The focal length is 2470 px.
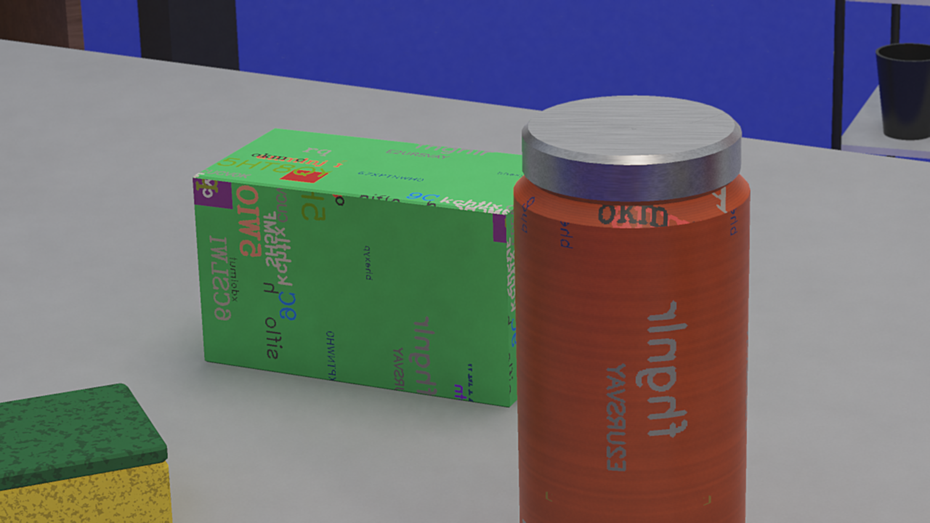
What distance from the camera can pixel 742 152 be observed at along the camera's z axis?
1199 millimetres

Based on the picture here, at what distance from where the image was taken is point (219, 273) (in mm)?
947

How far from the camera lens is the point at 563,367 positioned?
0.724m

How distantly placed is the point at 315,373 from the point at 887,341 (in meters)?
0.224

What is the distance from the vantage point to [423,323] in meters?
0.916

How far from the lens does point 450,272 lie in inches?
35.61

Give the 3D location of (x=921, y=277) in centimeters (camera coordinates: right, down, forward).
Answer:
(19.1, 0.7, 103.1)

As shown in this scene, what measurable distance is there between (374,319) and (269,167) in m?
0.073

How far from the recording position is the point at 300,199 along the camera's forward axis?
921 millimetres

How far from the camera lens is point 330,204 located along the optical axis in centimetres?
91.6

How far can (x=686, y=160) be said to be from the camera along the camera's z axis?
70.1 centimetres

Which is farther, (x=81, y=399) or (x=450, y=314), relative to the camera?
(x=450, y=314)

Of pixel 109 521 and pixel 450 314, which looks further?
pixel 450 314

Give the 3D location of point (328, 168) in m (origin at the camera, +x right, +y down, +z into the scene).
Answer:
(-0.052, -0.036, 0.941)

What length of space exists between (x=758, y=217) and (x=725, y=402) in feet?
1.261

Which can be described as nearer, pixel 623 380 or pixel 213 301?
pixel 623 380

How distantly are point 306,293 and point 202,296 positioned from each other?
4.6cm
